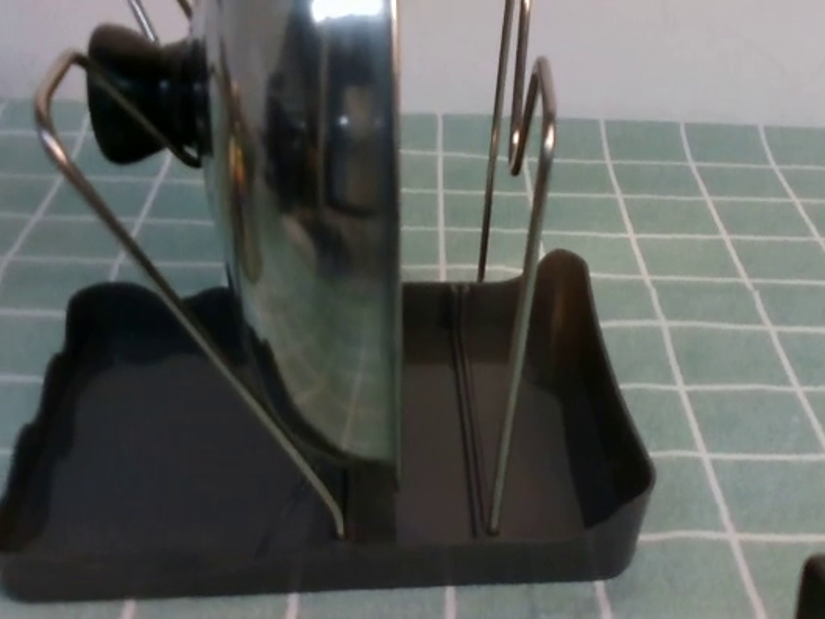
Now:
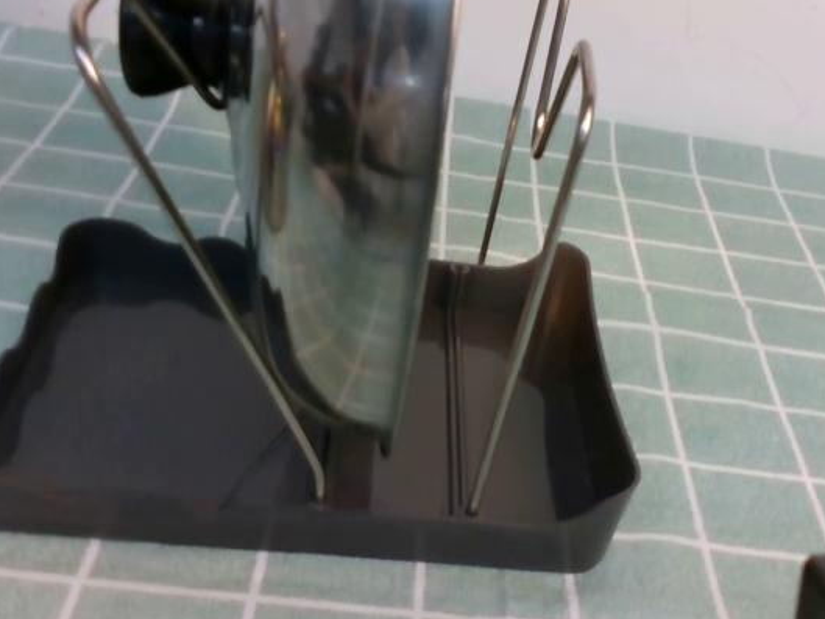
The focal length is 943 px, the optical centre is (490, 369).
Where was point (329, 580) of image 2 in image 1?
[361, 615]
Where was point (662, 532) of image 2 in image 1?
[688, 528]
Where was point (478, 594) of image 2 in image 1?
[509, 613]
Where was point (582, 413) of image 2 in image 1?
[596, 419]
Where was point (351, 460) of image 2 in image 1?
[372, 493]
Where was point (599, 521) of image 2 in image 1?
[622, 525]
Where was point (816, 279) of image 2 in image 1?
[823, 253]
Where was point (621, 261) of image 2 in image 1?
[623, 259]
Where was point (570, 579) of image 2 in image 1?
[600, 586]
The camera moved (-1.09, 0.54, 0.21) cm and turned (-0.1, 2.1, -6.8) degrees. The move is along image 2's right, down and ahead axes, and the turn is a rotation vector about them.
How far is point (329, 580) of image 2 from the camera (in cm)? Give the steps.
Match in image 1: (361, 615)
Lens distortion: small
Without the rotation = (361, 615) rotated by (0.1, -2.1, 6.8) degrees = (297, 596)
Parallax in x = 297 - 329 = -32 px
Pixels from centre = 297 - 490 = -193 px
Depth = (focal length * move right - pixels from centre * move ahead) / parallax = (943 * (-1.09) - (-193) * 0.21) / (-32) = (-1027.87 - (-40.53)) / (-32) = -987.34 / (-32) = 30.9 cm
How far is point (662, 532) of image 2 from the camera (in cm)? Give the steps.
Match in image 1: (688, 528)
Lens distortion: small
Without the rotation = (688, 528) rotated by (0.1, -2.1, 6.8) degrees = (632, 545)
Parallax in x = 632 - 662 = -30 px
Pixels from centre = 632 - 490 = 142 px
Depth = (focal length * move right - pixels from centre * move ahead) / parallax = (943 * (-1.09) - 142 * 0.21) / (-30) = (-1027.87 - 29.82) / (-30) = -1057.69 / (-30) = 35.3 cm
